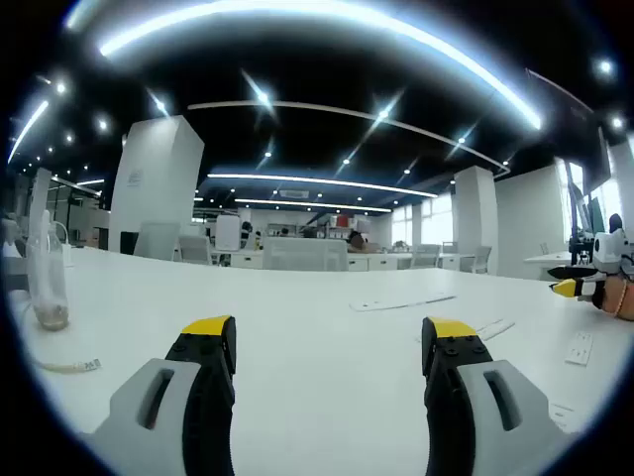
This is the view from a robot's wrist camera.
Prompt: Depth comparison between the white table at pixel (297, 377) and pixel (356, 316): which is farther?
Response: Pixel (356, 316), it's more distant.

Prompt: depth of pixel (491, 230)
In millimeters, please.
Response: 3251 mm, roughly.

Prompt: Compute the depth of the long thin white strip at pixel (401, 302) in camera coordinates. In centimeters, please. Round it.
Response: 46 cm or so.

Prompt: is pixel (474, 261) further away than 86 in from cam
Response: Yes.

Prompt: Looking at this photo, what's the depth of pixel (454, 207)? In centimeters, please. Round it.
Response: Pixel (454, 207) sits about 462 cm away.

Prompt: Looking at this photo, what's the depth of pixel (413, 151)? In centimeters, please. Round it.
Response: 379 cm from the camera.

